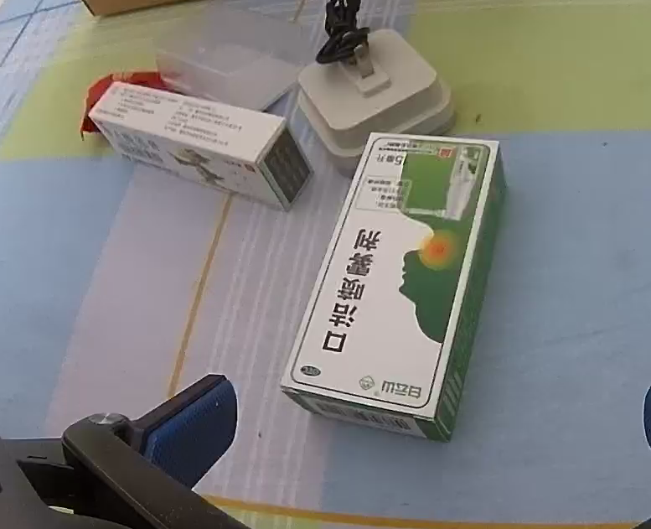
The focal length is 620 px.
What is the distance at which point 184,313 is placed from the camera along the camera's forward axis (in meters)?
0.28

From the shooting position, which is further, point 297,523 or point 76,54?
point 76,54

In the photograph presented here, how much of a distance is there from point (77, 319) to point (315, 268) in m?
0.13

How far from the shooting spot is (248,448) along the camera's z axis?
0.794 ft

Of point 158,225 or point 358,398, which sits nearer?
point 358,398

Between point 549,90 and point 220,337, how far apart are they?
196mm

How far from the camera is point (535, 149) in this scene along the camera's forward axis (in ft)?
0.87

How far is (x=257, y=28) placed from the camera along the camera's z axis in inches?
14.51

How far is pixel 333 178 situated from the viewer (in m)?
0.30

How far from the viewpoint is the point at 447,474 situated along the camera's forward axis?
0.21 m

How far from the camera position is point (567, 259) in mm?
236

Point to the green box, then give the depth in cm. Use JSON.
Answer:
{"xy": [401, 277], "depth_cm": 22.5}

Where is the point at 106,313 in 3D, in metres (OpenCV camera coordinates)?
(-0.111, 0.026, 0.297)

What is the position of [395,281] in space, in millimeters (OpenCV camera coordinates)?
(25, 6, 225)

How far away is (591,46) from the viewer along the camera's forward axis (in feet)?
0.93

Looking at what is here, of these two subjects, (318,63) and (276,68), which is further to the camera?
(276,68)

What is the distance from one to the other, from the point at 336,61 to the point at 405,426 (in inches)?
7.06

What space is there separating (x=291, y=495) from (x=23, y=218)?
0.799 ft
